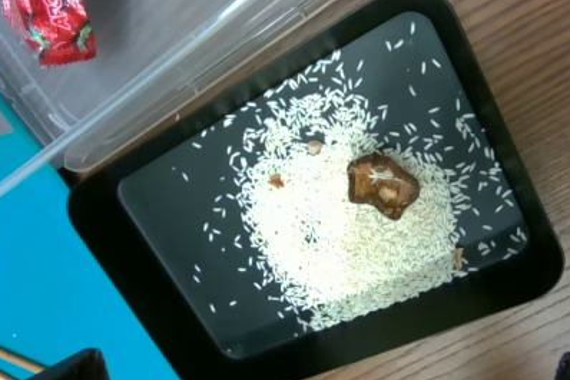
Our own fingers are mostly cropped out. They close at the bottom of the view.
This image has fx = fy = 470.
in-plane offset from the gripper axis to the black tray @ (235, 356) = Left by 7.5 centimetres, down by 19.0 centimetres.
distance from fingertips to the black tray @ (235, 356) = 29.6 centimetres.
